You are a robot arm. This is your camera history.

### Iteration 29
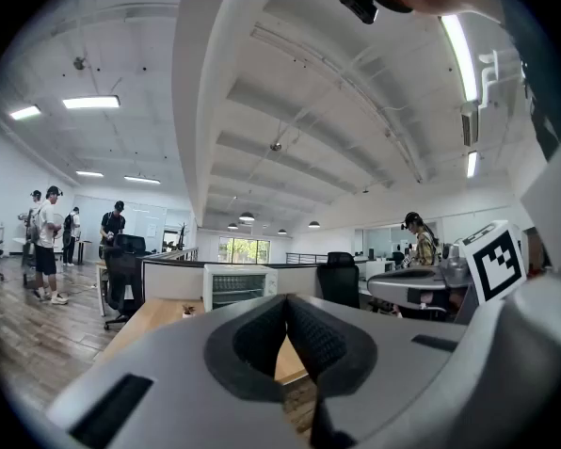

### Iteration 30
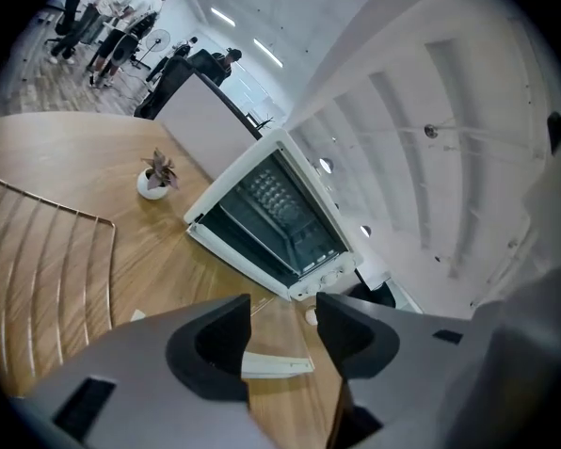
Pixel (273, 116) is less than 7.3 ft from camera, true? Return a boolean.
false

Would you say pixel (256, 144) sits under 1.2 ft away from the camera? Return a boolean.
true

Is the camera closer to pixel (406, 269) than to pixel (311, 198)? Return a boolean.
false

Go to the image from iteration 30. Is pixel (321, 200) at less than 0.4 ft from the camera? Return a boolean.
false

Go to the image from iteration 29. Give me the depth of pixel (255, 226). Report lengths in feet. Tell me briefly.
Approximately 19.7 ft.

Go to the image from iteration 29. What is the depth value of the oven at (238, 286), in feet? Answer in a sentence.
It's 3.2 ft away.

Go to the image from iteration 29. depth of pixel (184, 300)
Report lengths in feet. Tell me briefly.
Approximately 2.6 ft.

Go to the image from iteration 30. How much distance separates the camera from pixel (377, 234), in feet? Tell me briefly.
Depth: 17.2 ft.

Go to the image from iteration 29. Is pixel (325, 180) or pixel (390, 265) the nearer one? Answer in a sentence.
Pixel (390, 265) is closer to the camera.

